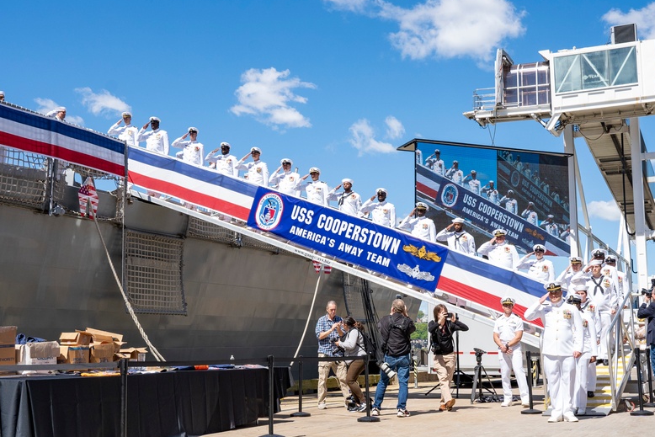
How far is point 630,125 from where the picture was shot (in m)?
20.8

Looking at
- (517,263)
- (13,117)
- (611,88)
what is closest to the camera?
(13,117)

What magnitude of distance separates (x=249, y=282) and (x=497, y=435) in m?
10.2

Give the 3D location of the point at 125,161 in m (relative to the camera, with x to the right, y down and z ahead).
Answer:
(-4.00, -1.13, 14.74)

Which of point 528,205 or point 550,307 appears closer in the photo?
point 550,307

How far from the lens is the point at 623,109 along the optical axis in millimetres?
19551

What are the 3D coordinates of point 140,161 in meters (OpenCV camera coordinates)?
(-3.79, -1.16, 15.13)

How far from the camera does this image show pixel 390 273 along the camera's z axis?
14262 millimetres

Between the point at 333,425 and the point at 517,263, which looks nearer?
the point at 333,425

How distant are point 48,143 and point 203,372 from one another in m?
5.79

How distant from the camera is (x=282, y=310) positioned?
19614 millimetres

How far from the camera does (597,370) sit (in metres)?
12.7

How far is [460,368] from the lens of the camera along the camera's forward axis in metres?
18.4

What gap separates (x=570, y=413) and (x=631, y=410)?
1.69m

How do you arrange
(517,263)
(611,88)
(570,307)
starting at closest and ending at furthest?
(570,307), (517,263), (611,88)

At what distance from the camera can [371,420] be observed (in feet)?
34.6

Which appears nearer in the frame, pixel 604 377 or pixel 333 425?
pixel 333 425

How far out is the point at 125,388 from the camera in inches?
268

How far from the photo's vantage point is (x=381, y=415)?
11.5 meters

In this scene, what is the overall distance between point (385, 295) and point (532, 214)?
23.7 feet

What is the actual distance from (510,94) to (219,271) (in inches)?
366

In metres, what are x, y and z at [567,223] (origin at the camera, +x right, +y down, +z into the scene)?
(9.01, 0.19, 28.54)

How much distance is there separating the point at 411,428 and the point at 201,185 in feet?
23.9
